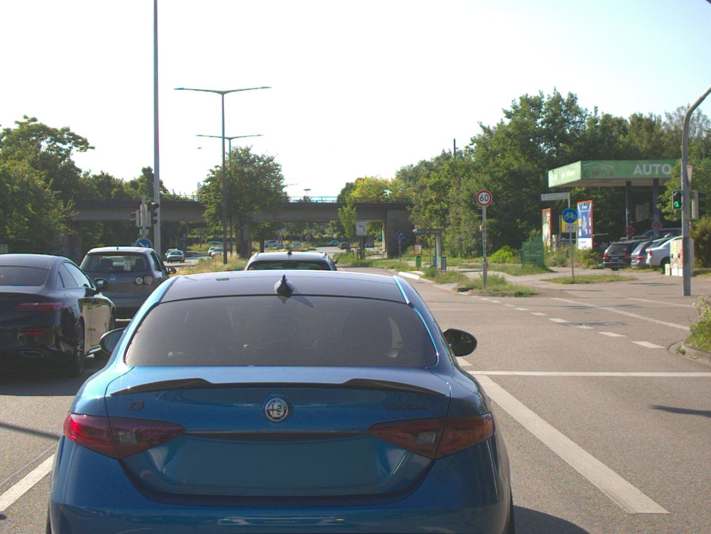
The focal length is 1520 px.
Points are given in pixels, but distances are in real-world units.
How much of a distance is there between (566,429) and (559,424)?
393mm

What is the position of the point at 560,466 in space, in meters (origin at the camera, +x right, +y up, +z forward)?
(1.47, -1.42, 10.94)

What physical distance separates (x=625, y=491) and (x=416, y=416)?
4800 millimetres

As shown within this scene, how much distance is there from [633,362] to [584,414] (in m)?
6.52

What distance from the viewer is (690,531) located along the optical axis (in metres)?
8.49

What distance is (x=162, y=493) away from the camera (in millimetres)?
5320

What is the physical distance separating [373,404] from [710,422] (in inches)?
363

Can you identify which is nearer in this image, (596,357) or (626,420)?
(626,420)

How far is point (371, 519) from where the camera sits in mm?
5284

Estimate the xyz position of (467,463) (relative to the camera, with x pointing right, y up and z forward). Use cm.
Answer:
(41, -71, 554)

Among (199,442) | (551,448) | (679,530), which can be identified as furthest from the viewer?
(551,448)

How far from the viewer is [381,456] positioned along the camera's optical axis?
535cm

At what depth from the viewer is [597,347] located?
77.8 ft

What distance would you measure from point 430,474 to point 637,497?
458 cm

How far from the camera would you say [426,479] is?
17.6 ft

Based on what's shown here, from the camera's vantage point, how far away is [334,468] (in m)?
5.34

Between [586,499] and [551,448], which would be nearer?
[586,499]

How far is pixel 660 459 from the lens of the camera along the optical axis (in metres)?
11.5

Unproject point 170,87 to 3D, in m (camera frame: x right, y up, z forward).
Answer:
(-7.19, 6.92, 59.03)

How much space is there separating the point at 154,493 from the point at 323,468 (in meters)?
0.60

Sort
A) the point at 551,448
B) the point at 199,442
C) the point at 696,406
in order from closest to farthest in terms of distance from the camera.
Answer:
the point at 199,442
the point at 551,448
the point at 696,406

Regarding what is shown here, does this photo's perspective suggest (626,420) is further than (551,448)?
Yes

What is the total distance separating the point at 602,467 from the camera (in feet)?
35.8
